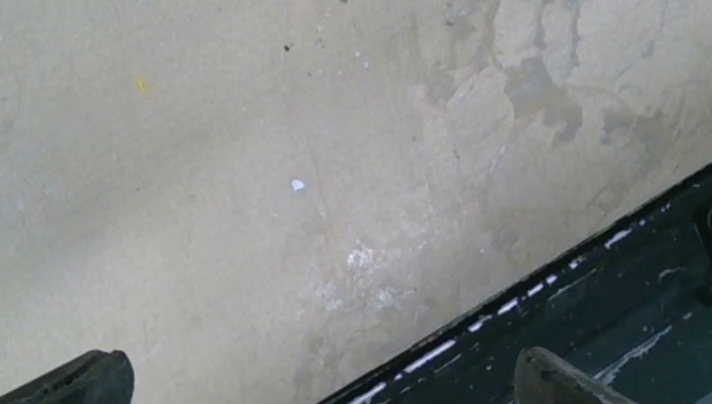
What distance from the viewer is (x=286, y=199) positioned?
1.003ft

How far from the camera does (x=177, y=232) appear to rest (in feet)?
0.97

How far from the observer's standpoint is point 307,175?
307 mm

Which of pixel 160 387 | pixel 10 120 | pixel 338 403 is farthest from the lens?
pixel 338 403

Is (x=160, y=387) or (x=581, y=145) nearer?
(x=160, y=387)

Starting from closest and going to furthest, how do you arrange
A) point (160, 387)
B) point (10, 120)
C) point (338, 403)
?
1. point (10, 120)
2. point (160, 387)
3. point (338, 403)

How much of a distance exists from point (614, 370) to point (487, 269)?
93mm

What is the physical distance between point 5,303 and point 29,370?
3.0cm

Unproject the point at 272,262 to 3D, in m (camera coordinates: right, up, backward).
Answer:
(-0.038, -0.028, -0.307)

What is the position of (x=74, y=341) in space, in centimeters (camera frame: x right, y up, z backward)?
(-12.1, -6.0, -28.7)

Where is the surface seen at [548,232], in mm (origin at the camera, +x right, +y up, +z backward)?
(97, -16, -344)

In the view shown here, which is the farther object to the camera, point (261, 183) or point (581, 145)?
point (581, 145)

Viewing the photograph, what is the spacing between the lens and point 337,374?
32.1cm

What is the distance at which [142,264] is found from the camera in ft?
0.96

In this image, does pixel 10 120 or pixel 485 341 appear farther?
pixel 485 341

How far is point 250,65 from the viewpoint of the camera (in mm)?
296

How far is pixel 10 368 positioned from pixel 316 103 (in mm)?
173

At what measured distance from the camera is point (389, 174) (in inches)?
12.51

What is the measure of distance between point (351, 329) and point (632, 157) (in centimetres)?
17.0

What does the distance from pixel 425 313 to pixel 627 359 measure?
0.12m

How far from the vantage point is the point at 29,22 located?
0.888ft

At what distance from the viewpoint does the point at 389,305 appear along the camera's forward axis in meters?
0.32

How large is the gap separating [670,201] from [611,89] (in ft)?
0.23
